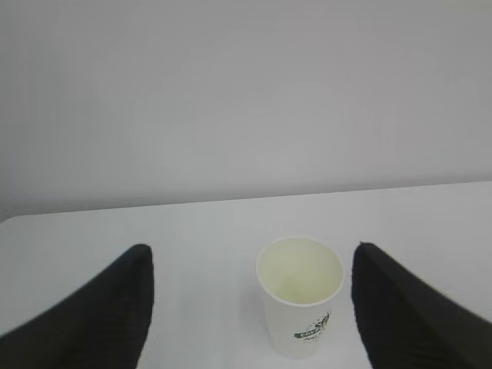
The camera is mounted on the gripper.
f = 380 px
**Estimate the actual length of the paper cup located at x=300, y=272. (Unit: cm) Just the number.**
12.6

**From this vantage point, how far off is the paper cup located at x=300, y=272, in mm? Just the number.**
426

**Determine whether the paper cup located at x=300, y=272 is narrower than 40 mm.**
no

